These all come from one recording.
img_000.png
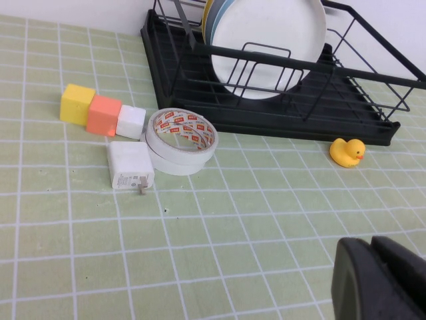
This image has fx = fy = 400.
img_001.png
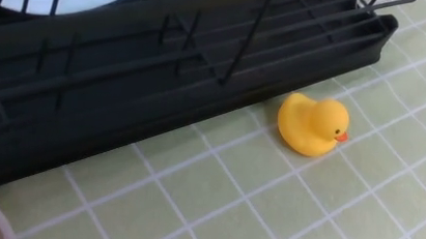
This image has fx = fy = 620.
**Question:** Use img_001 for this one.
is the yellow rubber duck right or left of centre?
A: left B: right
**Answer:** B

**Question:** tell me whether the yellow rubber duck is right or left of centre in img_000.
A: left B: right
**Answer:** B

